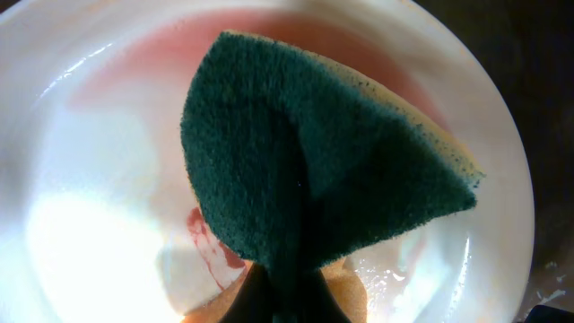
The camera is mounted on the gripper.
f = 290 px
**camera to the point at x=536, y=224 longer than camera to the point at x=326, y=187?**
Yes.

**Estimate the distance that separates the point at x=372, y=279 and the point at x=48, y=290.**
0.125 m

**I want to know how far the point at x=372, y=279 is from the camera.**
0.117 m.

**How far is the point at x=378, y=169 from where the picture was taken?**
Around 0.066 m.

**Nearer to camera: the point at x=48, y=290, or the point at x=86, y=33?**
That would be the point at x=86, y=33.

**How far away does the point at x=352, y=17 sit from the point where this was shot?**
0.090 m from the camera.

